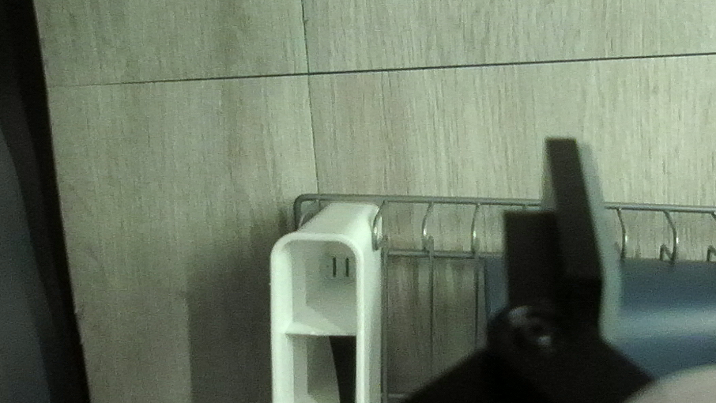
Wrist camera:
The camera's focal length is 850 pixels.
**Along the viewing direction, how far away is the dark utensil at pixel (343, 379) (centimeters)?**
43.9

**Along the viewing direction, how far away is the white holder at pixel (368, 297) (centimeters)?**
42.8

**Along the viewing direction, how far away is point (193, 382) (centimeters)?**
55.4

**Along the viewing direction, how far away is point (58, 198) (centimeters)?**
54.6

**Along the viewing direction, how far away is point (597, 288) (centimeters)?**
10.7

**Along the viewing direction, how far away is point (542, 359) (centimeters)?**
10.0

